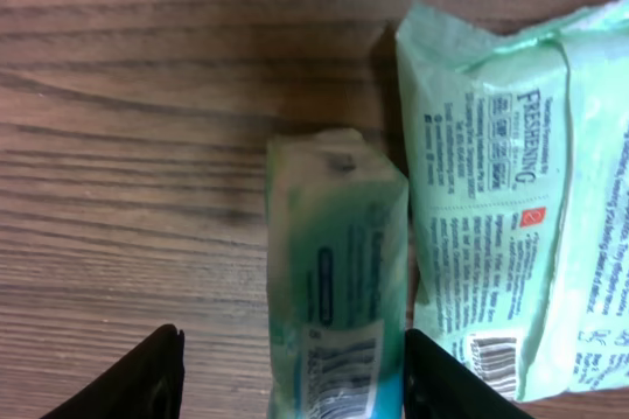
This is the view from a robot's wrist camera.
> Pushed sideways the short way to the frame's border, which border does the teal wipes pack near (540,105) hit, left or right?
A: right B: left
A
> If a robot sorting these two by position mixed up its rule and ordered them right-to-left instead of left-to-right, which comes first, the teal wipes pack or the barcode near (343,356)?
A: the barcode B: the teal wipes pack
B
